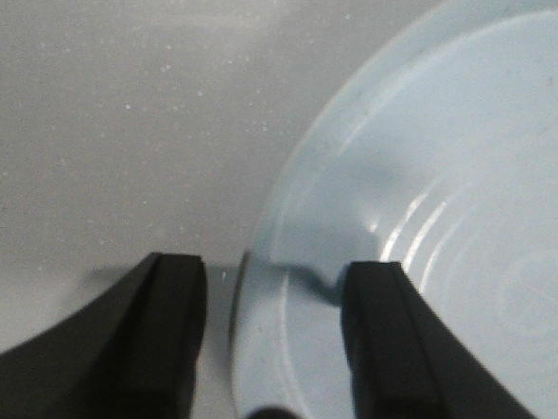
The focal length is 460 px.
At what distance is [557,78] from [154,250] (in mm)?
111

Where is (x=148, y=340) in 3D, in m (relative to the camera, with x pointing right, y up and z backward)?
(-0.023, -0.023, -0.084)

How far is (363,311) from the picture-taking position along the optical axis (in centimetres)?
9.5

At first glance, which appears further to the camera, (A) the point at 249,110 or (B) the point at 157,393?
(A) the point at 249,110

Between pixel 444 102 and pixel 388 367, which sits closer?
pixel 388 367

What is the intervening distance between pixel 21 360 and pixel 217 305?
0.060 m

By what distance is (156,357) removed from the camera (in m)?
0.081

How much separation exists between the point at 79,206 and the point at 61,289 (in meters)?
0.023

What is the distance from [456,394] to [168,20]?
3.67 inches

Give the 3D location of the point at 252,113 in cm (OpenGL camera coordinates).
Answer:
(-0.6, 2.3, -11.2)

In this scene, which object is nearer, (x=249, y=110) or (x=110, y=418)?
(x=110, y=418)

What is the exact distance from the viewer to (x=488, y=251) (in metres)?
0.129

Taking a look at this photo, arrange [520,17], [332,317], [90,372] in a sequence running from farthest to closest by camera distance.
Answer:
[332,317] > [520,17] > [90,372]

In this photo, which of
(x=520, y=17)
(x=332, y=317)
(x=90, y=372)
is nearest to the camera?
(x=90, y=372)

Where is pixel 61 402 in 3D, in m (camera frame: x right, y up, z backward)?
(-0.028, -0.025, -0.062)

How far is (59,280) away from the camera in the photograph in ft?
0.394

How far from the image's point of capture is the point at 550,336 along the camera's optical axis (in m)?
0.140

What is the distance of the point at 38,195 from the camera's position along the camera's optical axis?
0.112 metres

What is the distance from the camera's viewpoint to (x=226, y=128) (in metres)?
0.112

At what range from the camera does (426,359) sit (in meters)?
0.082

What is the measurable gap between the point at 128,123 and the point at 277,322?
0.214 ft

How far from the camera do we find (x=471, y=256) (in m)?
0.129

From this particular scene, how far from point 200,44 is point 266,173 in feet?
0.113
